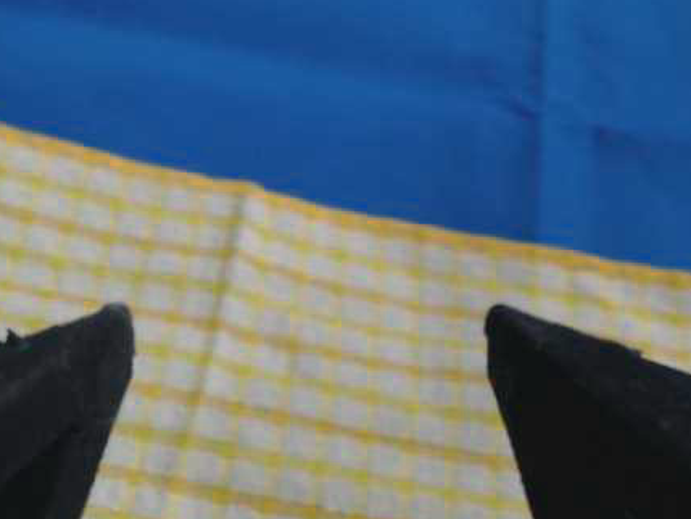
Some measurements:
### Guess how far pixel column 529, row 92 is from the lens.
It's 15.5 in away.

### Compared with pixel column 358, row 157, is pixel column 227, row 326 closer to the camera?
Yes.

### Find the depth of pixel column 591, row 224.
About 14.5 in from the camera.

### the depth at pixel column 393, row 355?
Estimated at 12.7 in.

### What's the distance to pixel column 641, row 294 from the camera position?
Roughly 13.7 in.

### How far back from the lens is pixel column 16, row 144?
Roughly 13.2 in from the viewpoint.

